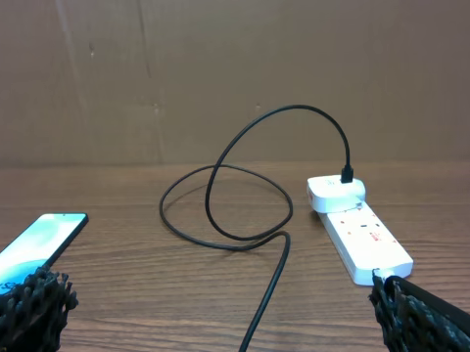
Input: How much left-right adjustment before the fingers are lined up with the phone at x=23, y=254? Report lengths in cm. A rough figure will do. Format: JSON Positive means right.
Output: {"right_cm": -25}
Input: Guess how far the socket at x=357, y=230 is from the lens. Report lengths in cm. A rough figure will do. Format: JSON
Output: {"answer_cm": 37}
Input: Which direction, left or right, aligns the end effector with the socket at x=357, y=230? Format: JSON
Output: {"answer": "right"}
